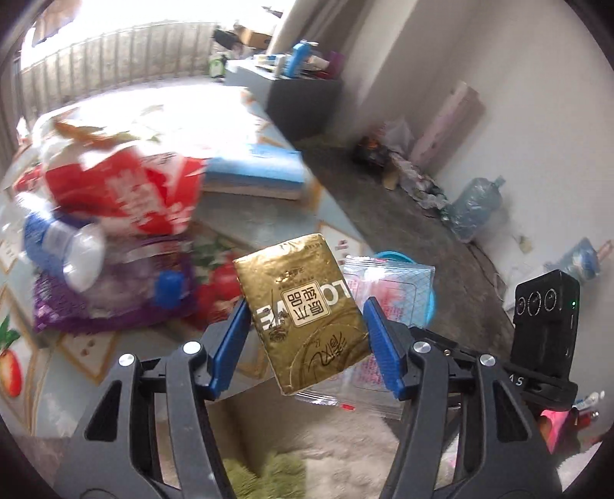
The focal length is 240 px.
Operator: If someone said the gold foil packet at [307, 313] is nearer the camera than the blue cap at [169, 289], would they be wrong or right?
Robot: Right.
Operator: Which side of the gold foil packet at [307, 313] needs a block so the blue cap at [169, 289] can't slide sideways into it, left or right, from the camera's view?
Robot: Left.
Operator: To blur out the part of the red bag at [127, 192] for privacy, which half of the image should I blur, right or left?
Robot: Left.
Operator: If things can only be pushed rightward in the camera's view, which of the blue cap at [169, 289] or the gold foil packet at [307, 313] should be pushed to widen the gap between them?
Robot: The gold foil packet.
